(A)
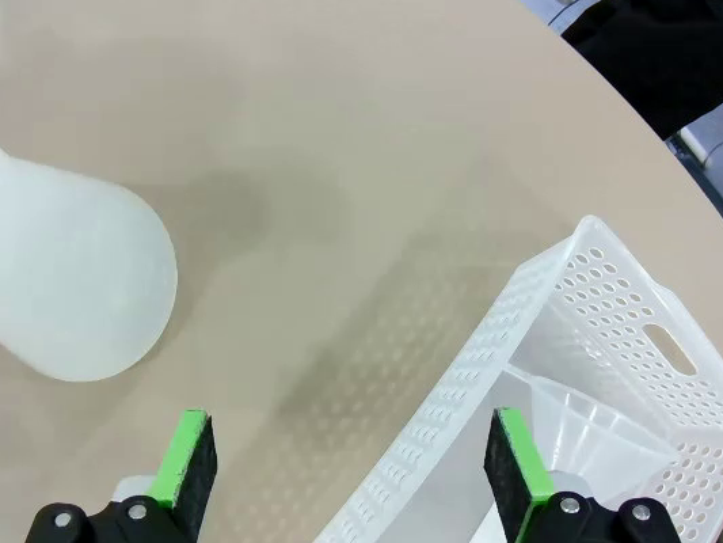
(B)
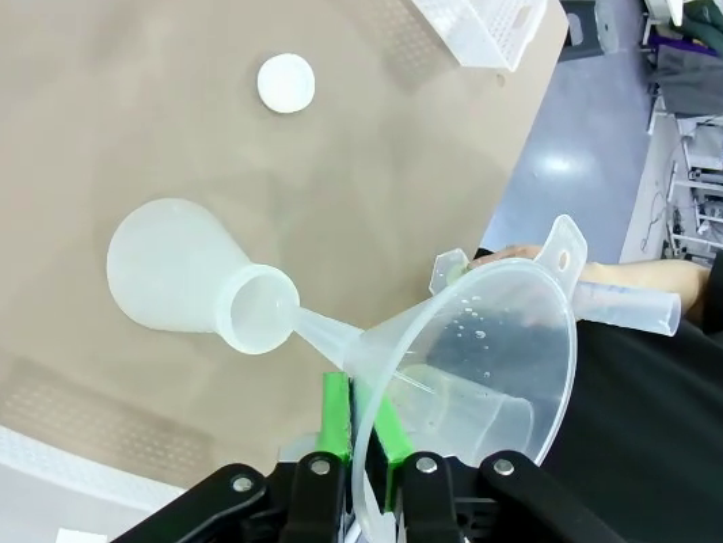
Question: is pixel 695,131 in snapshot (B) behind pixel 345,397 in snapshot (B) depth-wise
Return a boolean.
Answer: True

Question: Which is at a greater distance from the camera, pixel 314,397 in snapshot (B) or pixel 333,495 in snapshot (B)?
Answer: Probably pixel 314,397 in snapshot (B).

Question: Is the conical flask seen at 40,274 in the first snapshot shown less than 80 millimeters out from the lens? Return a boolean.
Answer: False

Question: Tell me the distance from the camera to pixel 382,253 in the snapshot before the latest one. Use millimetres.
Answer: The depth is 277 millimeters.

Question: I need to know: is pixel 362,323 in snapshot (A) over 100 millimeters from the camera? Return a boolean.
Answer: True

